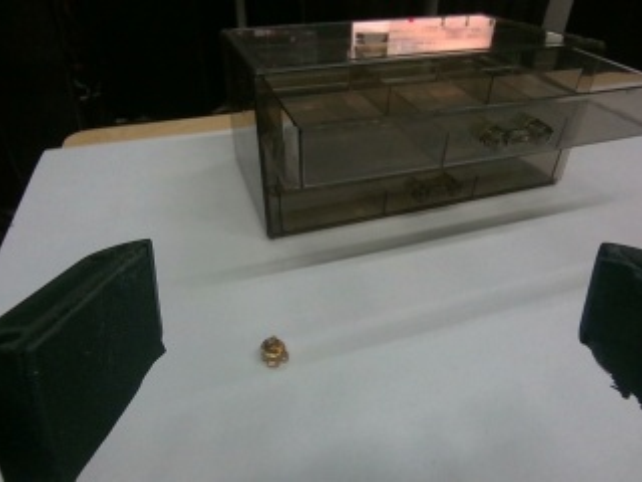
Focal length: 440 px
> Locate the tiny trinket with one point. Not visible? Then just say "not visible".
(273, 352)
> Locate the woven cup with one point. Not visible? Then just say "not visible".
not visible
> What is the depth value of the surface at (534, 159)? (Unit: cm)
Around 32 centimeters.
